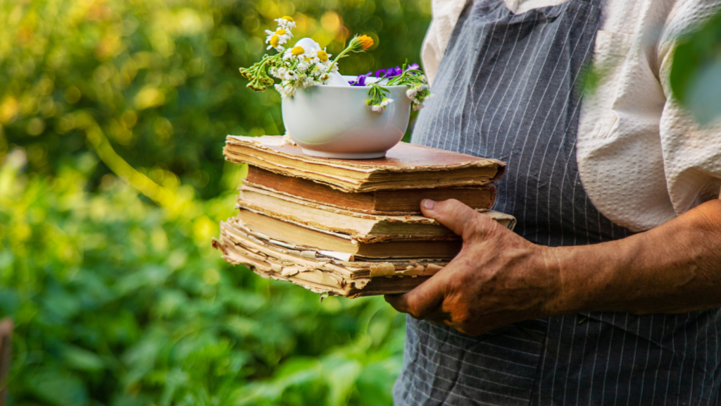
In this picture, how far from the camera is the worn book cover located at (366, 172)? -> 0.726 m
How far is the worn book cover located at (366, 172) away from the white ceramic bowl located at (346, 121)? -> 0.069 m
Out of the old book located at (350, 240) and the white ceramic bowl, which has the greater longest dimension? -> the old book
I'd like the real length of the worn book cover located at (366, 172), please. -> 0.249 m
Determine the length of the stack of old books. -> 0.260 m
